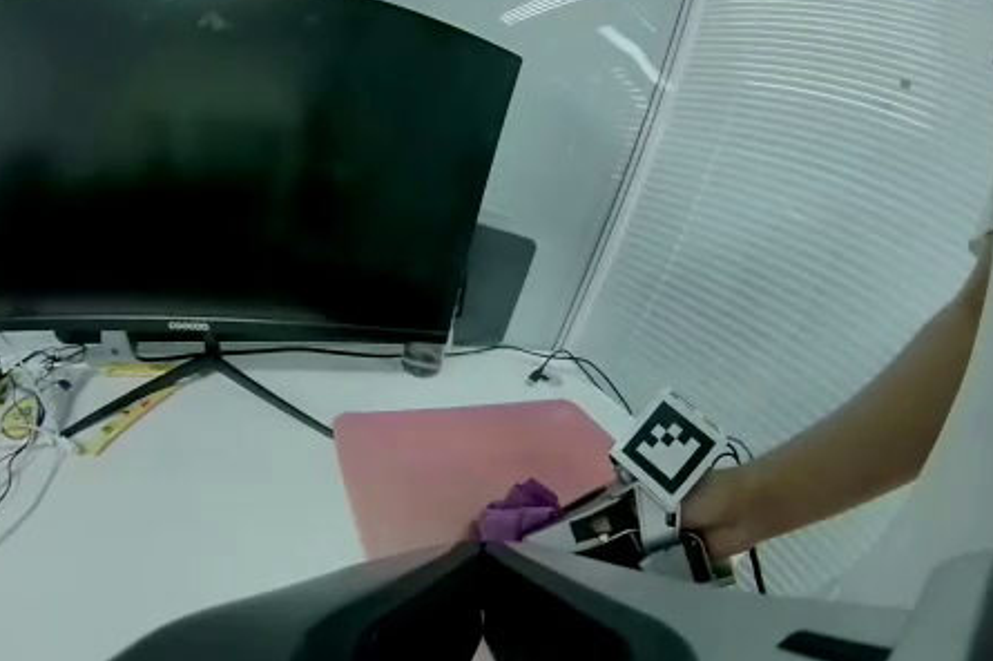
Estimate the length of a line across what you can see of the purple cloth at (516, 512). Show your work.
Physical span: about 8.3 cm
Edges: (477, 532), (553, 494)
Span in pixels = sqrt((553 - 477)^2 + (532 - 494)^2) = 85 px
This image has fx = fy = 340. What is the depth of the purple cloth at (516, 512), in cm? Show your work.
Depth = focal length * physical span / span in pixels = 340 * 8.3 / 85 = 33.2 cm
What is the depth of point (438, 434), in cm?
44.9
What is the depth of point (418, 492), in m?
0.353
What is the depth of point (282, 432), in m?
0.362
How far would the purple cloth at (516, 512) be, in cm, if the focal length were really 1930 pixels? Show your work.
Depth = focal length * physical span / span in pixels = 1930 * 8.3 / 85 = 188.5 cm
